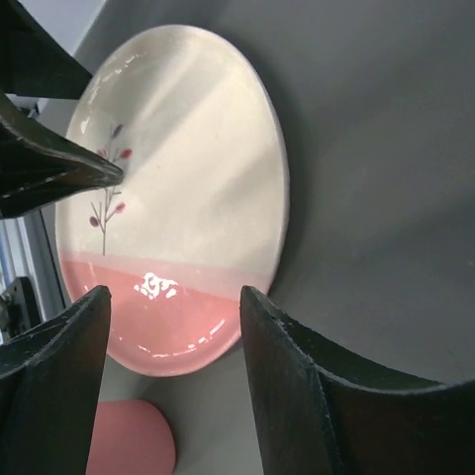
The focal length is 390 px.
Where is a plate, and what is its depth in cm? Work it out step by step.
Location: (175, 109)
Endpoints: (148, 374), (199, 29)
Size in the image = √((199 - 148)² + (374 - 29)²) = 349 px
Actual size ≈ 19.7 cm
Depth = focal length · actual size / size in the image = 390 · 19.7 / 349 = 22.0 cm
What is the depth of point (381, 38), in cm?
15.4
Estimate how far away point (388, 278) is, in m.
0.153
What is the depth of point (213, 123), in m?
0.208
